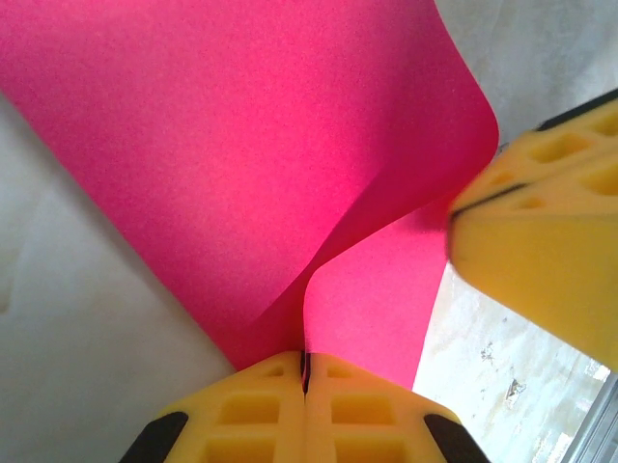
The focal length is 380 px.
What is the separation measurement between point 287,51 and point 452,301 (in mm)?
97

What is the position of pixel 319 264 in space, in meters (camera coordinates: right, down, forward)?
(0.004, 0.007, 0.092)

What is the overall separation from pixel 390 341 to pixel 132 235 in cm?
8.0

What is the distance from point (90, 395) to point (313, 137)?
0.068 meters

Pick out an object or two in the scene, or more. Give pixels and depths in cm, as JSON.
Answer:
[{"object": "paper", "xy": [241, 146], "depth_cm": 7.6}]

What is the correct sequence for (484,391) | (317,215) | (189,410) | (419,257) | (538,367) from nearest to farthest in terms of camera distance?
(189,410) → (317,215) → (419,257) → (484,391) → (538,367)

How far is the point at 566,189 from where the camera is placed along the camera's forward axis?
0.069m

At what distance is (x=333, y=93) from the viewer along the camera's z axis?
8.6cm

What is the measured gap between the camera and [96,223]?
0.064 meters

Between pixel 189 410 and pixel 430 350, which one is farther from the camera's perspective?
pixel 430 350

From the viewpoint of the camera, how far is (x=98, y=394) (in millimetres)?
69

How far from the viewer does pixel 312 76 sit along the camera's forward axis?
8.2 cm

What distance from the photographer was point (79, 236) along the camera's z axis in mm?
63

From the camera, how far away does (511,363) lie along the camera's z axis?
6.54 inches

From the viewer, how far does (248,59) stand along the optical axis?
0.073 m

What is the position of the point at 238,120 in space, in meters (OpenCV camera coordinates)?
(-0.013, -0.023, 0.075)

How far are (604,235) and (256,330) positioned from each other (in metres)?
0.067
